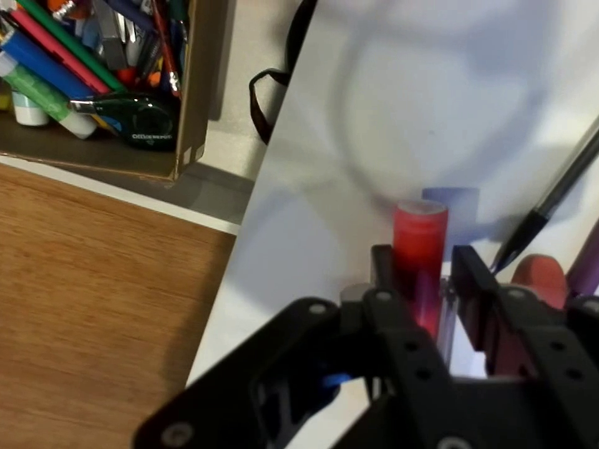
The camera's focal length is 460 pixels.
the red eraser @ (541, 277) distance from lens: 18.3 centimetres
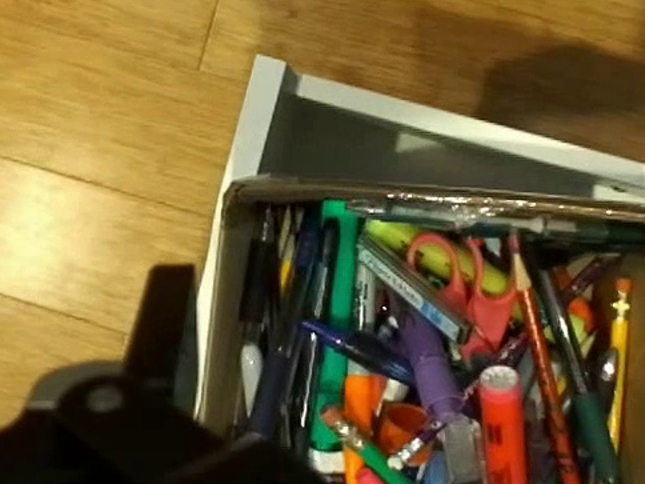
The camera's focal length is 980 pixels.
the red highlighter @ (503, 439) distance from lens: 44.9 centimetres
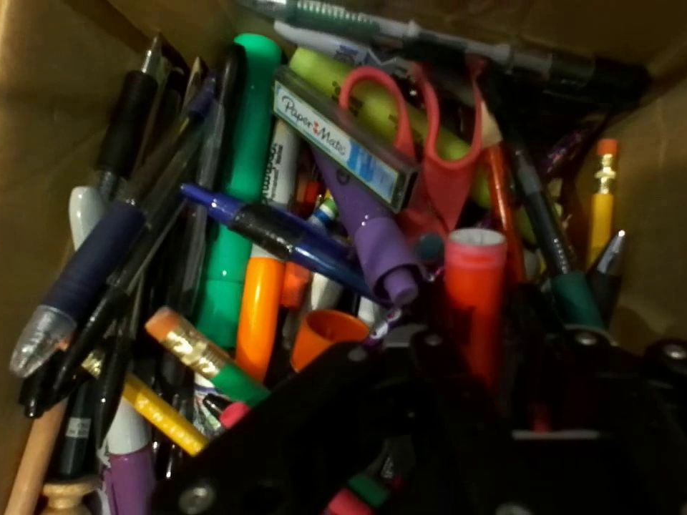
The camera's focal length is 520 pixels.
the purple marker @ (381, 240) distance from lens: 16.6 centimetres
